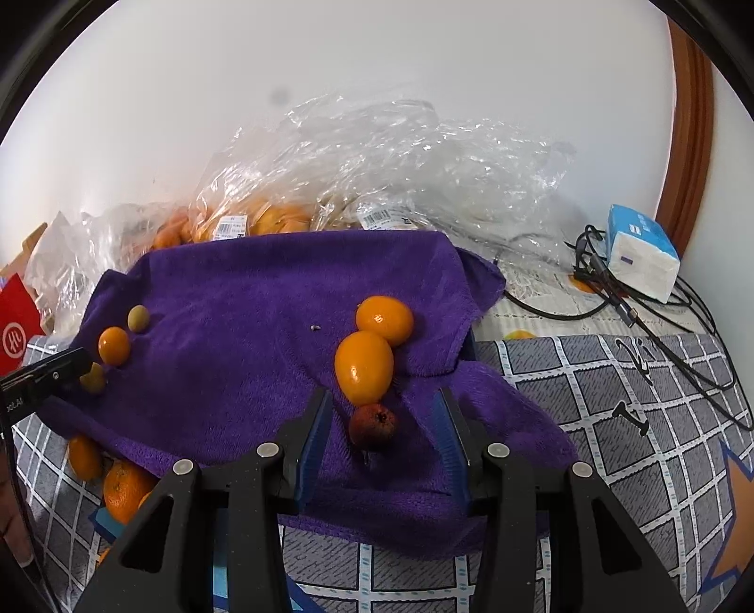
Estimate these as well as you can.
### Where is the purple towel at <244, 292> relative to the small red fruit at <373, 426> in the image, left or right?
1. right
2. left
2

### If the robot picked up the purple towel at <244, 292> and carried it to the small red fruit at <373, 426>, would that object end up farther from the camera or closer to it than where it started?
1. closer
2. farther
1

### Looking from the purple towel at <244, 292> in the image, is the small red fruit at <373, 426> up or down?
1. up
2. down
2

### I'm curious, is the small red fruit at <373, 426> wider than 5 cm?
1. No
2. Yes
1

